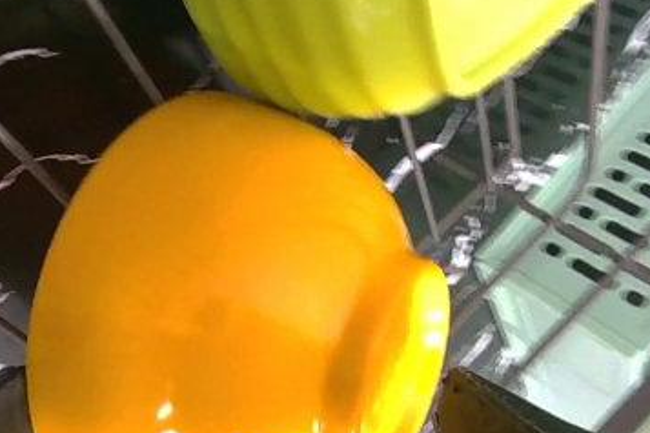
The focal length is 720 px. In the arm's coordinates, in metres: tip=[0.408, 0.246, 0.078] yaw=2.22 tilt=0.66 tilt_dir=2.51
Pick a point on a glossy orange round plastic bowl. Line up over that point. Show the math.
Glossy orange round plastic bowl: pixel (241, 324)
Spot straight below the gripper: (226, 378)
Offset right in the image ≈ -0.003 m
Offset up in the image ≈ 0.024 m
Image right, in the arm's axes = (cos(yaw), sin(yaw)) = (cos(2.22), sin(2.22)) = (-0.605, 0.797)
Image up, in the arm's axes = (-sin(yaw), cos(yaw)) = (-0.797, -0.605)
Move = offset right × image right + offset up × image up = -0.003 × (-0.605, 0.797) + 0.024 × (-0.797, -0.605) = (-0.017, -0.017) m
Target = tip + move = (0.408, 0.246) + (-0.017, -0.017) = (0.391, 0.229) m
Length of the move = √((-0.017)² + (-0.017)²) = 0.024 m
Already lined up (within 0.02 m)? 0.024 ≥ 0.02, so no
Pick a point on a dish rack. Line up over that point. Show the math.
Dish rack: pixel (561, 188)
Spot straight below the gripper: (226, 378)
Offset right in the image ≈ 0.252 m
Offset up in the image ≈ -0.081 m (measured in the arm's xy plane; from this camera angle, the point appears above the landing spot)
Image right, in the arm's axes = (cos(yaw), sin(yaw)) = (cos(2.22), sin(2.22)) = (-0.605, 0.797)
Image up, in the arm's axes = (-sin(yaw), cos(yaw)) = (-0.797, -0.605)
Move = offset right × image right + offset up × image up = 0.252 × (-0.605, 0.797) + (-0.081) × (-0.797, -0.605) = (-0.088, 0.250) m
Target = tip + move = (0.408, 0.246) + (-0.088, 0.250) = (0.320, 0.496) m
Length of the move = √((-0.088)² + 0.250²) = 0.265 m
Already lined up (within 0.02 m)? 0.265 ≥ 0.02, so no
